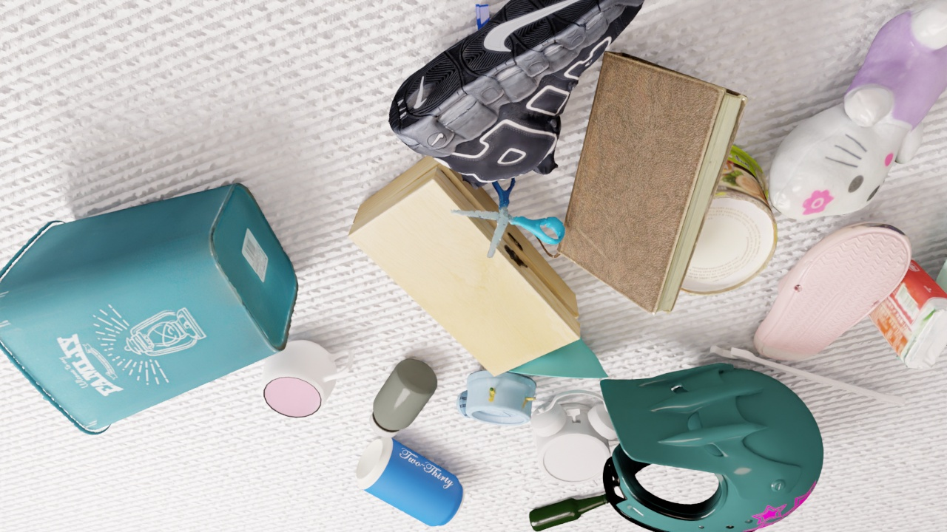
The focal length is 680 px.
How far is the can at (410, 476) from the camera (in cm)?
95.8
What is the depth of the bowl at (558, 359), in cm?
81.3
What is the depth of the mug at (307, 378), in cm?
84.0
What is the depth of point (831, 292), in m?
0.732
